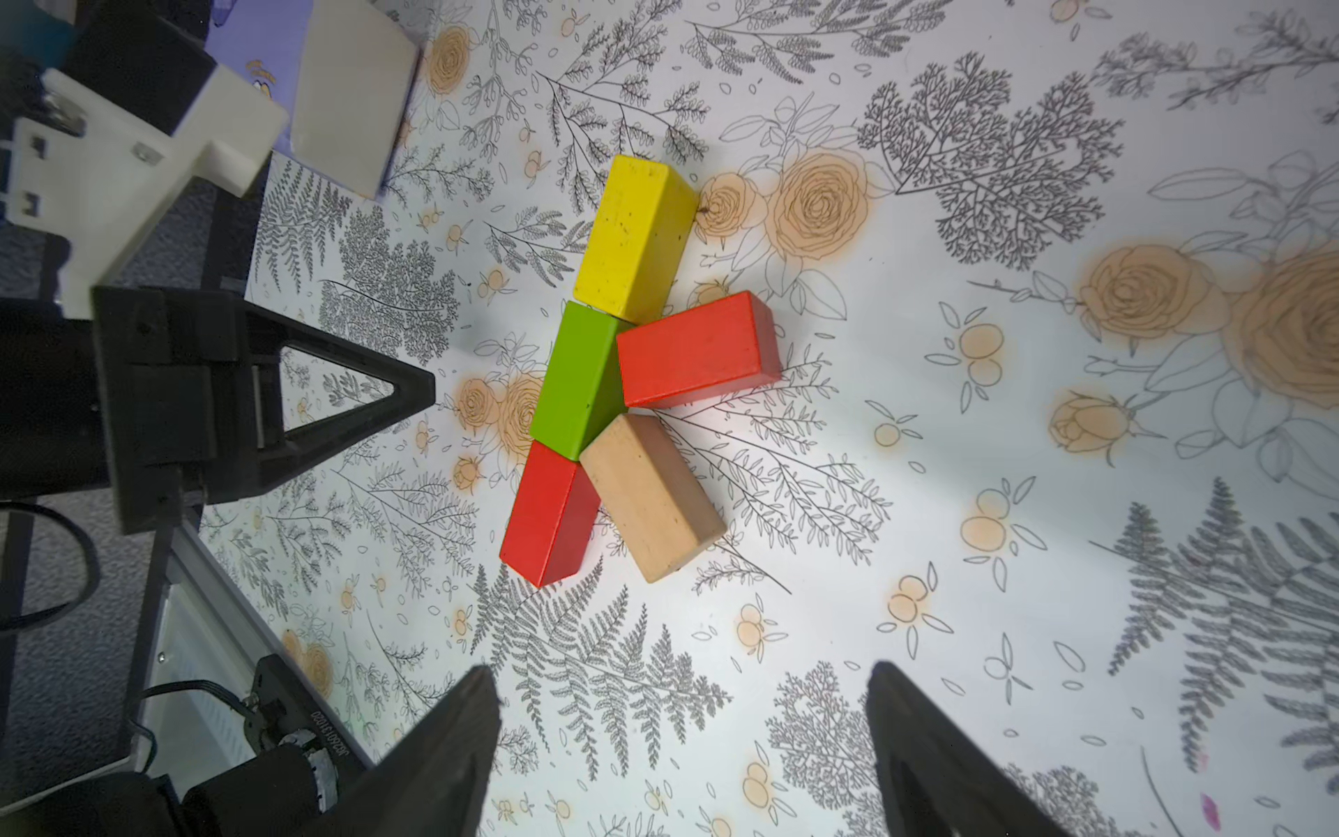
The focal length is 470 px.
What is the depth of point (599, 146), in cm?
23.9
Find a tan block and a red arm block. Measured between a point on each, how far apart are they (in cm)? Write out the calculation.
Tan block: pixel (662, 513), depth ~ 18.4 cm
Red arm block: pixel (704, 353), depth ~ 17.8 cm
Offset in the image plane ~ 6.0 cm
Depth offset = 18.4 - 17.8 = 0.6 cm
Straight-line distance = sqrt(offset in the image plane**2 + depth offset**2) = sqrt(6.0**2 + 0.6**2) = 6.0 cm
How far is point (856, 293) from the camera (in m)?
0.182
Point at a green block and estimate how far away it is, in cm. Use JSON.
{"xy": [579, 405], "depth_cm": 20.4}
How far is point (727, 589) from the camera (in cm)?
20.1
